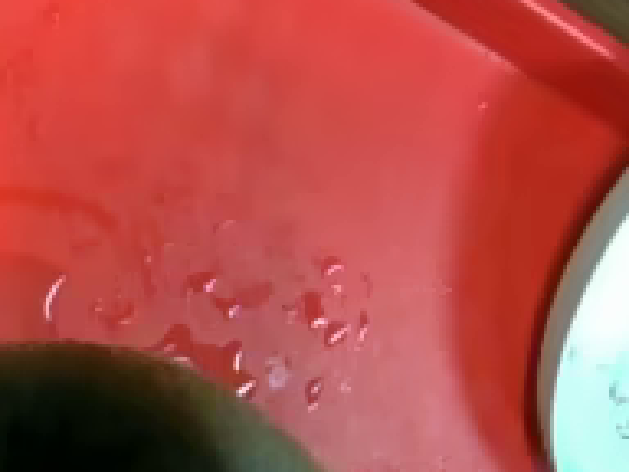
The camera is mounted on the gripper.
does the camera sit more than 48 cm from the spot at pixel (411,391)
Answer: no
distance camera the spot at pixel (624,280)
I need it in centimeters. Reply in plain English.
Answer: About 32.8 cm from the camera.
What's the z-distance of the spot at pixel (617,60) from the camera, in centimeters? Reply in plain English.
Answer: 30.4 cm or so.
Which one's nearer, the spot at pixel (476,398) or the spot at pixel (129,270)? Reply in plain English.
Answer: The spot at pixel (129,270) is in front.
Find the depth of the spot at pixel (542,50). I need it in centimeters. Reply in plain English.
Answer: It's about 29.8 cm away.
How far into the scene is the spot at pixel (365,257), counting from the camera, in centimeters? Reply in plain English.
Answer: 29.7 cm from the camera.
